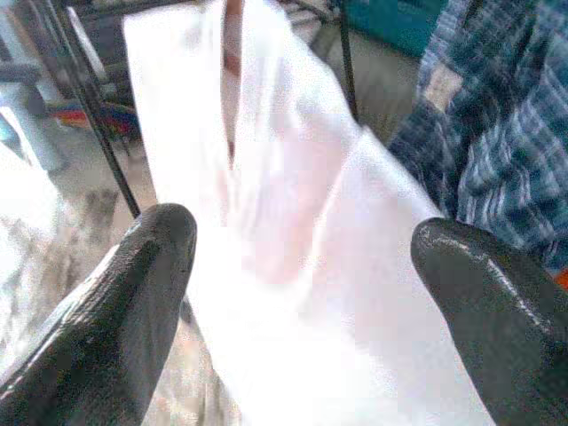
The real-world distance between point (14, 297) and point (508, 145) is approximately 112.7 cm.
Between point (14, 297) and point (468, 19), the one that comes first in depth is point (468, 19).
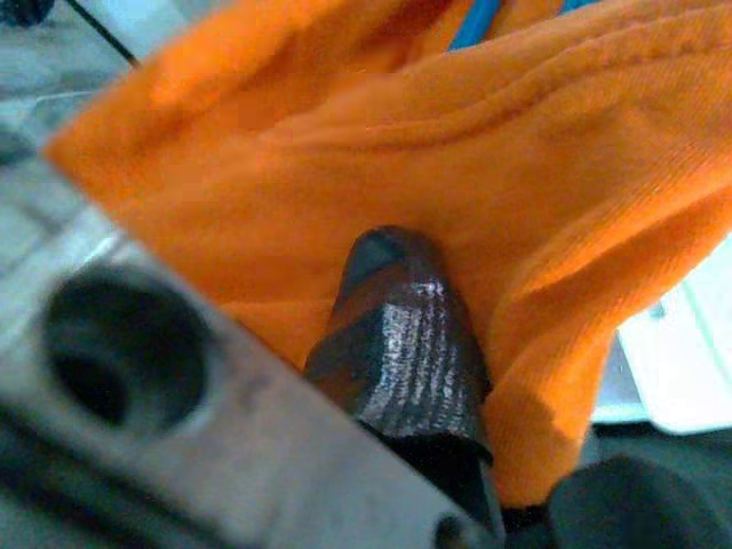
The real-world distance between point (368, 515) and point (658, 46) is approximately 8.0 cm.
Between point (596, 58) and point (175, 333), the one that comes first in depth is point (175, 333).
